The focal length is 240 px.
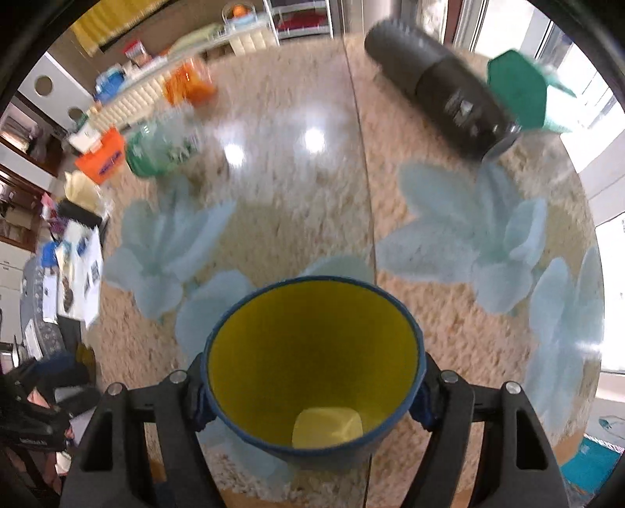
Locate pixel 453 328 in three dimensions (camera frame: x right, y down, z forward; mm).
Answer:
(107, 48, 158)

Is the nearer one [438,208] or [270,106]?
[438,208]

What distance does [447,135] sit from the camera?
16.5 centimetres

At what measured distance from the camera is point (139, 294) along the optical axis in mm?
202

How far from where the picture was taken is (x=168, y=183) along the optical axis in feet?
0.733

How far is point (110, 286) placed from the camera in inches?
8.35

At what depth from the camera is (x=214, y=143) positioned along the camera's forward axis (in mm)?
224

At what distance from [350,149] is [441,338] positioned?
0.581ft

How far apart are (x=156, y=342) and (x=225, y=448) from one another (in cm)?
12.1

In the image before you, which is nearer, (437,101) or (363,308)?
(363,308)

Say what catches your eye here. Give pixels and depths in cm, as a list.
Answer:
- cup (312, 363): 12.2 cm

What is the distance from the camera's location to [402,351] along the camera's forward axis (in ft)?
0.273

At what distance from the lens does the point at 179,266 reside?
0.200 metres

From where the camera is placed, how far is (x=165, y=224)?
0.696 ft

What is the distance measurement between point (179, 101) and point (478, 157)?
0.364 metres

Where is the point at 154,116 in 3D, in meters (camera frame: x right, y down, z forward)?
(-0.168, -0.158, 0.173)

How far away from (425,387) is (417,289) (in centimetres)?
10.6

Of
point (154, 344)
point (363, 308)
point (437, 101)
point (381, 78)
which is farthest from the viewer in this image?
point (381, 78)
